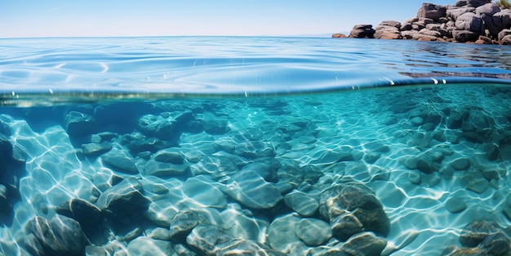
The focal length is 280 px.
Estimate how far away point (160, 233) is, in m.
4.203
